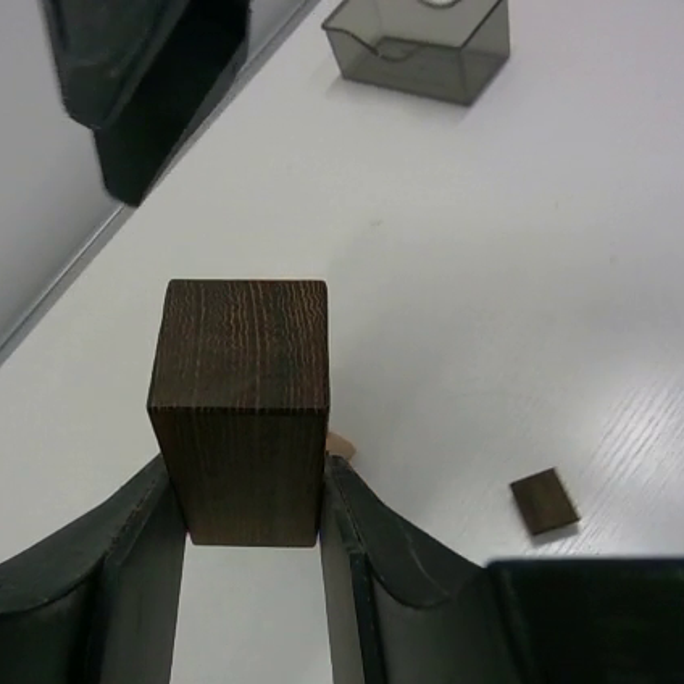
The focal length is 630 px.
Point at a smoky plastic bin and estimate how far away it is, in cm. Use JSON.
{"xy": [437, 49], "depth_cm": 54.1}
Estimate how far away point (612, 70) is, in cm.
53.1
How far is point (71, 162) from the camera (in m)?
0.696
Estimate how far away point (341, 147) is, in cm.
61.5
